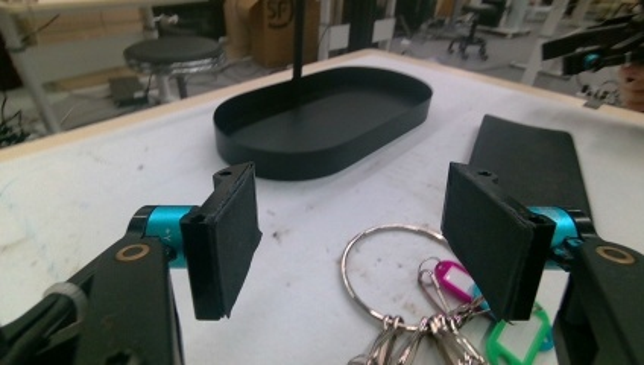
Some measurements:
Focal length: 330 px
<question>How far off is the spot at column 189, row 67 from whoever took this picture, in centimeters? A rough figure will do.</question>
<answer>103 cm</answer>
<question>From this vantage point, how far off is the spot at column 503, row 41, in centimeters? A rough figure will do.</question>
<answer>388 cm</answer>
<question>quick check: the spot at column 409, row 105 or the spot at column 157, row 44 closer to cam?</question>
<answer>the spot at column 409, row 105</answer>
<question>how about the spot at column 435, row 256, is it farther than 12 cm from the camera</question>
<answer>yes</answer>
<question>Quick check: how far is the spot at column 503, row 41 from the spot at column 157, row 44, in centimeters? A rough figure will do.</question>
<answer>406 cm</answer>
